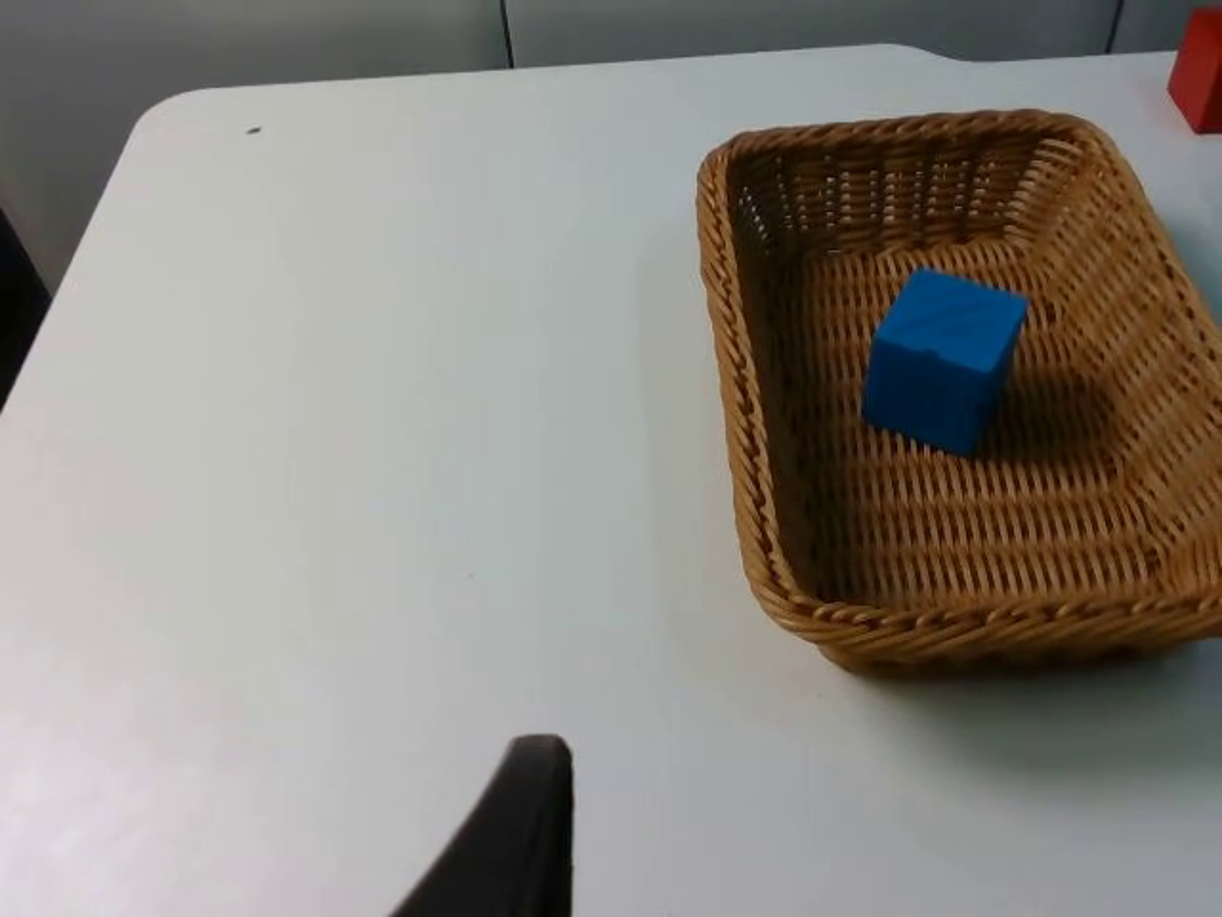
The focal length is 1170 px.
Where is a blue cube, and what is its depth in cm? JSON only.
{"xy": [948, 335], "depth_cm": 48.5}
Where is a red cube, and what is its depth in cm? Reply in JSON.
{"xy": [1194, 86], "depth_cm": 66.9}
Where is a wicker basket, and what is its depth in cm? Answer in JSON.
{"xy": [1062, 545], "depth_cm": 48.0}
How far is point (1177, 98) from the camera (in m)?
0.689
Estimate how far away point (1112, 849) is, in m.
0.407
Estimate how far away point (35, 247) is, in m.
0.991
